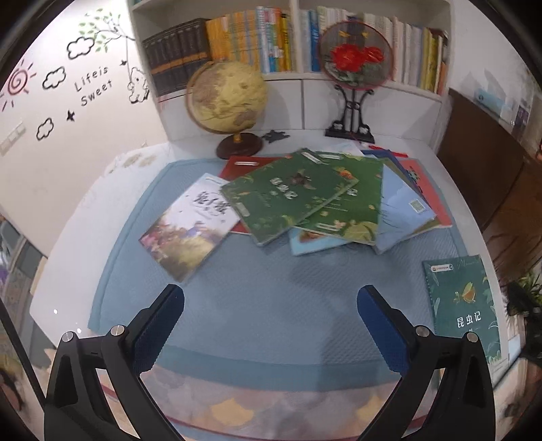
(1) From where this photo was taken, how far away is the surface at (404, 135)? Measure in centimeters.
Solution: It's 56 cm away.
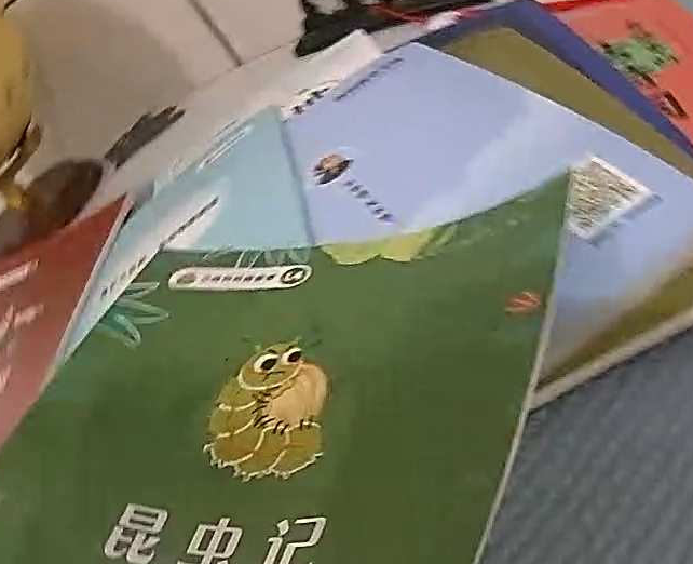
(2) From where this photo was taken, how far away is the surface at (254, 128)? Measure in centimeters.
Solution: It's 36 cm away.
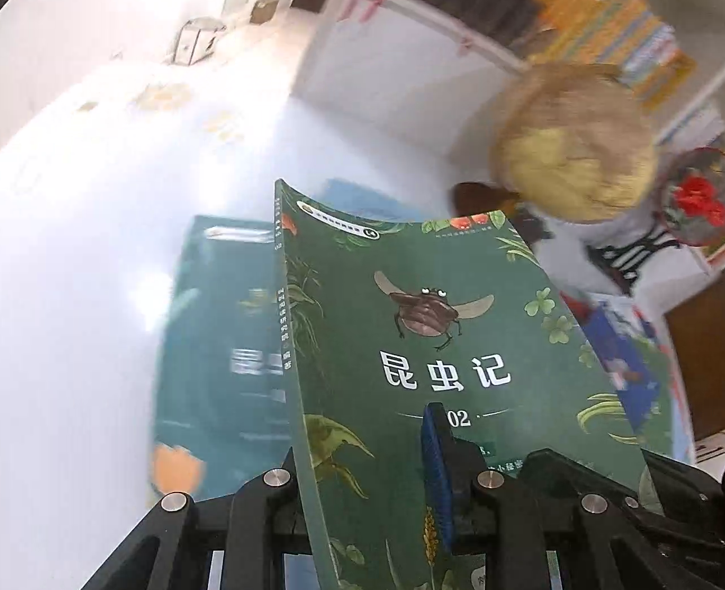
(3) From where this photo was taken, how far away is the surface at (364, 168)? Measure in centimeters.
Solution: It's 38 cm away.
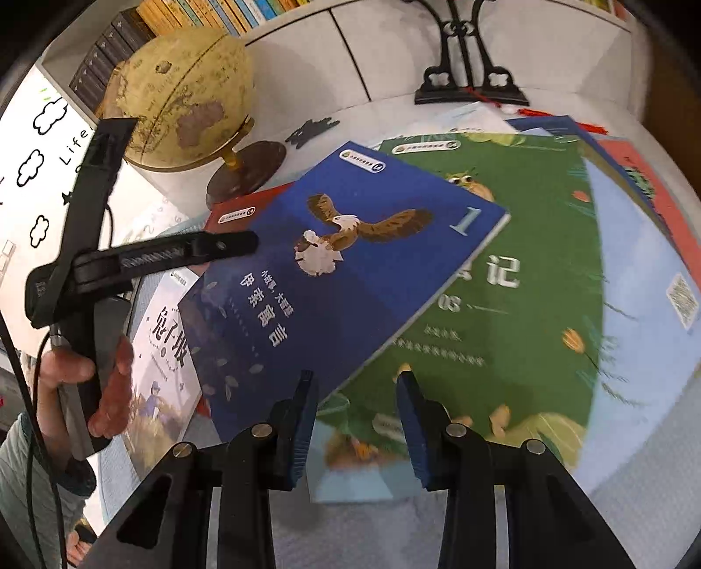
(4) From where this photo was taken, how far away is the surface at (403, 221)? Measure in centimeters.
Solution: It's 16 cm away.
